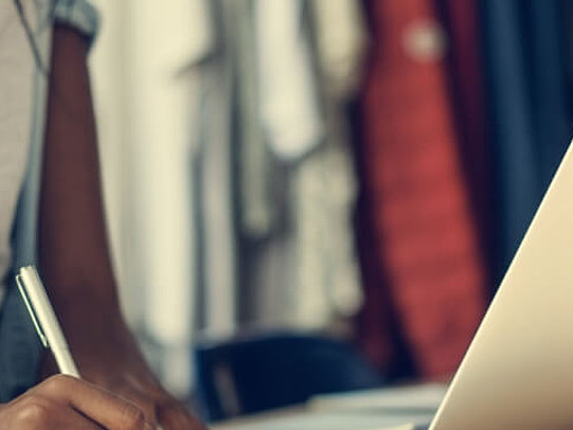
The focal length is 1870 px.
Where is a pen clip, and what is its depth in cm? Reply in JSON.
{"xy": [31, 310], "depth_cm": 94.7}
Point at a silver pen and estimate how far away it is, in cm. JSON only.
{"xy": [46, 322], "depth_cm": 93.9}
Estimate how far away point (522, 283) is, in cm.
91.5
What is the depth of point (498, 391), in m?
0.96
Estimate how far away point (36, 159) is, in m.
1.23
